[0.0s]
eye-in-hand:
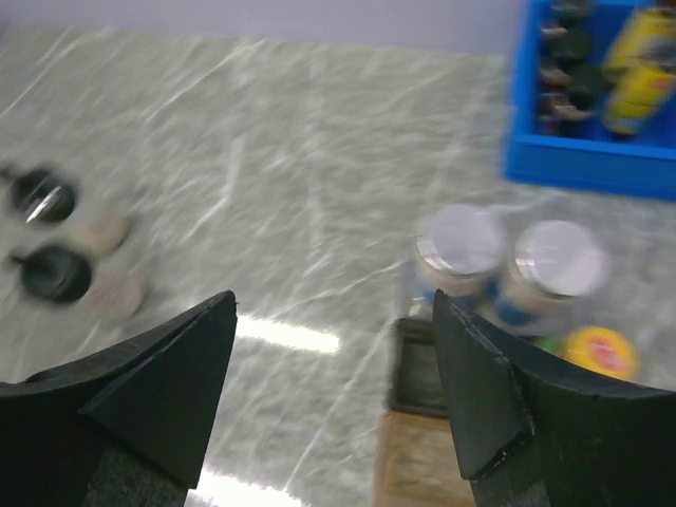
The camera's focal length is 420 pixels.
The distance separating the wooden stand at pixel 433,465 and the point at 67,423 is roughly 38.9 cm.
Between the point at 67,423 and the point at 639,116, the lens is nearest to the point at 67,423.
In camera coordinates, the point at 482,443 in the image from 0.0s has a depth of 9.2 cm.
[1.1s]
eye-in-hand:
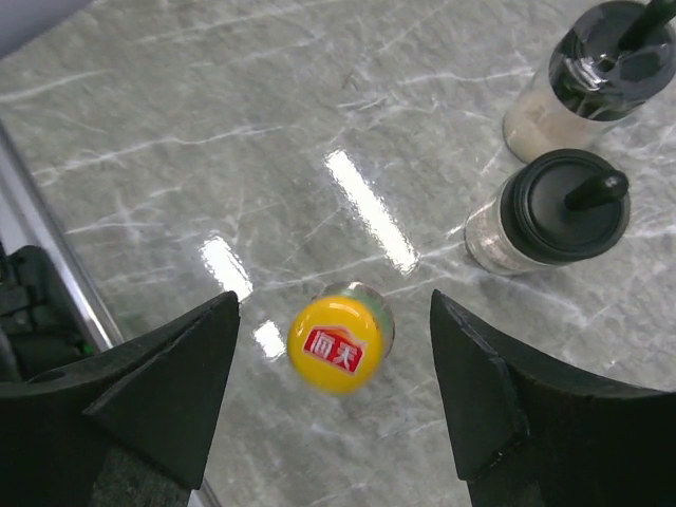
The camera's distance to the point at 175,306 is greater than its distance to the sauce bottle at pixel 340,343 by 19.7 cm.
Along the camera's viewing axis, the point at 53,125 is 36.0 cm out.
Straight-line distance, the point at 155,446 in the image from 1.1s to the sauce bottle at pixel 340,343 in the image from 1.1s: 6.3 cm.
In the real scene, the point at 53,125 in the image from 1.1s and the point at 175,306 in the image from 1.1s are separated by 19.7 cm, point to point.
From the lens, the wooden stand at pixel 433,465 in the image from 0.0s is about 38.7 cm away.
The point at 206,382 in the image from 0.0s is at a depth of 11.9 cm.
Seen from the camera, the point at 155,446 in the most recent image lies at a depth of 8.9 cm.
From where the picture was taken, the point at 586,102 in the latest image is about 23.7 cm away.
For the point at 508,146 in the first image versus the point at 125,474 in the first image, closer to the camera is the point at 125,474 in the first image.
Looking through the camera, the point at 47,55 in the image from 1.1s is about 36.8 cm away.
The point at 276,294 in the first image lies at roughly 46.5 cm from the camera.
